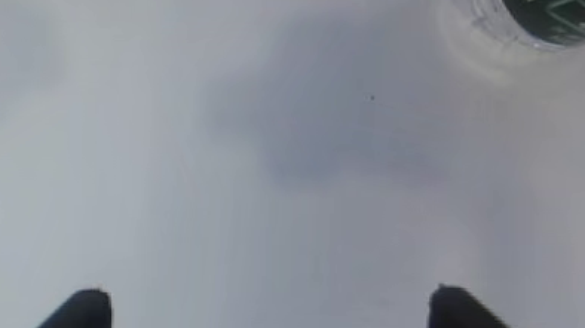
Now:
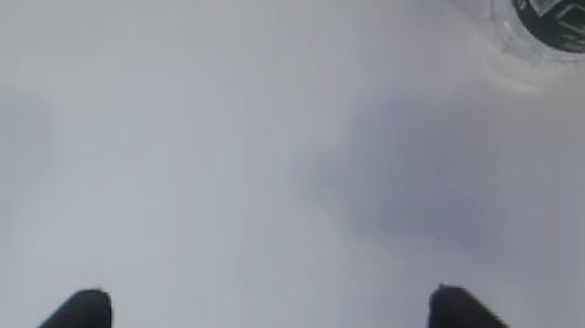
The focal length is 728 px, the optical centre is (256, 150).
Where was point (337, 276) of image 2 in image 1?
[261, 279]
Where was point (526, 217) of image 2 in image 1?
[476, 219]
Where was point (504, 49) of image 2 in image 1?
[474, 23]
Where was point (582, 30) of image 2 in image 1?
[577, 26]
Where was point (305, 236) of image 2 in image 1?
[226, 233]
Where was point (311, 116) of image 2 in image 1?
[244, 90]
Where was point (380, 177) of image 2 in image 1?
[319, 167]
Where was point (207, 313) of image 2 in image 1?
hidden
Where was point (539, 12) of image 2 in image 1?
out of view
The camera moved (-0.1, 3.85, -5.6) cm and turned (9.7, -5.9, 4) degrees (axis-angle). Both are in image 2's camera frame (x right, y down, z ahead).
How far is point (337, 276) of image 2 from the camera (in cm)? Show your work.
Same point in image 1: (261, 279)
Lens distortion: small
With the camera's turn undone = (261, 279) rotated by (-9.7, 5.9, -4) degrees = (352, 409)
Parallax in y = 409 - 276 = 133 px
Pixels from centre = 409 - 150 = 259 px
Depth = (focal length * move down - pixels from centre * move ahead) / parallax = (728 * 3.85 - 259 * (-5.6)) / 133 = (2802.8 - (-1450.4)) / 133 = 4253.2 / 133 = 32.0 cm
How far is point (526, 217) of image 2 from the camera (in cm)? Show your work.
Same point in image 1: (476, 219)
Lens distortion: small
With the camera's turn undone = (476, 219) rotated by (-9.7, 5.9, -4) degrees = (578, 332)
Parallax in y = 332 - 217 = 115 px
Pixels from centre = 332 - 150 = 182 px
Depth = (focal length * move down - pixels from centre * move ahead) / parallax = (728 * 3.85 - 182 * (-5.6)) / 115 = (2802.8 - (-1019.2)) / 115 = 3822 / 115 = 33.2 cm
